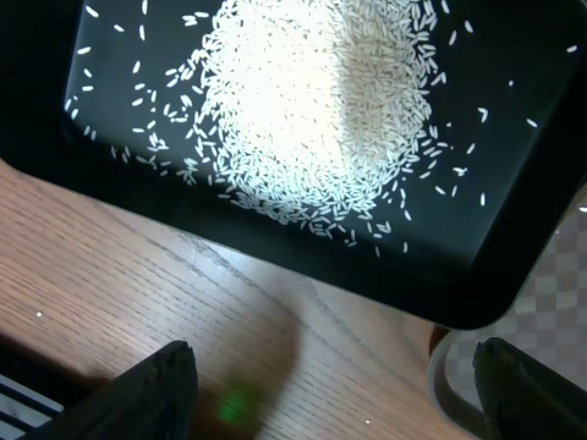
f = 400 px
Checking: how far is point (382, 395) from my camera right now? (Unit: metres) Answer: approx. 0.261m
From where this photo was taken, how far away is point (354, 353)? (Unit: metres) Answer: approx. 0.254m
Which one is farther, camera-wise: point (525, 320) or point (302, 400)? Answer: point (302, 400)
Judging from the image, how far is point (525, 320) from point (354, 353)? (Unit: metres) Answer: approx. 0.109m
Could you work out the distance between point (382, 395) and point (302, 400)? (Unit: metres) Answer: approx. 0.054m
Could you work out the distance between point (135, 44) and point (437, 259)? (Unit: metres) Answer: approx. 0.203m
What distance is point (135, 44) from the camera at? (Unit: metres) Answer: approx. 0.214m
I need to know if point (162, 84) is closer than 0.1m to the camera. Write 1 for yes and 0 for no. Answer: 0
